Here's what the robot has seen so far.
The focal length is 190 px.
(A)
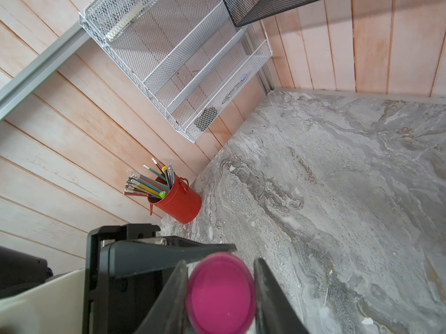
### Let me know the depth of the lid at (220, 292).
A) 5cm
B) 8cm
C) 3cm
B)

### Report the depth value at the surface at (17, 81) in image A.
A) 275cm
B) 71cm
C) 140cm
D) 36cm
D)

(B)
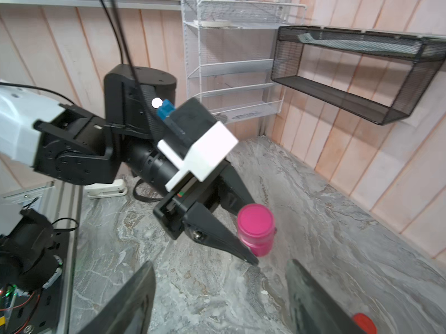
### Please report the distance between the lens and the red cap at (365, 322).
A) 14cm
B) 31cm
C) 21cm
B)

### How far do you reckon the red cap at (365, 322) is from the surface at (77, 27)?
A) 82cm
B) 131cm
A)

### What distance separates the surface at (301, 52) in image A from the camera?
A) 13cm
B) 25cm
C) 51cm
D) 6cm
C)

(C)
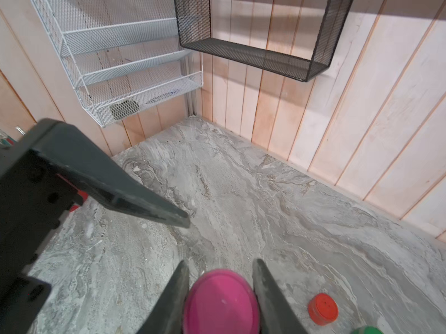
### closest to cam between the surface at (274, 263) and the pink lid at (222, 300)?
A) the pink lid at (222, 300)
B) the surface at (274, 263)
A)

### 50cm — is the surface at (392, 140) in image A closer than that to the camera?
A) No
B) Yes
B)

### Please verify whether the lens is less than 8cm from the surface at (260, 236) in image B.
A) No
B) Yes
A)

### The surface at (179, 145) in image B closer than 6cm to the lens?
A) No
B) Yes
A)

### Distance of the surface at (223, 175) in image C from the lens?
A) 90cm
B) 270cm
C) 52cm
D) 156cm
C)

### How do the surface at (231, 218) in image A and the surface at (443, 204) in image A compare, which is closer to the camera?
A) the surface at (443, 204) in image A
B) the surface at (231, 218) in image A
A)

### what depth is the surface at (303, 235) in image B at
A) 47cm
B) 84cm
A)

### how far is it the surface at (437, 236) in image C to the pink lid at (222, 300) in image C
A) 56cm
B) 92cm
A)

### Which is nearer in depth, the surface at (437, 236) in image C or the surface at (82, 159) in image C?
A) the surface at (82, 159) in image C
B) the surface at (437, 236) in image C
A)

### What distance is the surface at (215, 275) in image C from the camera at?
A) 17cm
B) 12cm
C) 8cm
C)

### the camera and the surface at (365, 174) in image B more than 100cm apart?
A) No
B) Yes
A)

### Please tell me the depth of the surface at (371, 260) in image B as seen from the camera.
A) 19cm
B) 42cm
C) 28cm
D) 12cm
B)

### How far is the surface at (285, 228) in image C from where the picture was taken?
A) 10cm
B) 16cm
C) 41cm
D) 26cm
C)

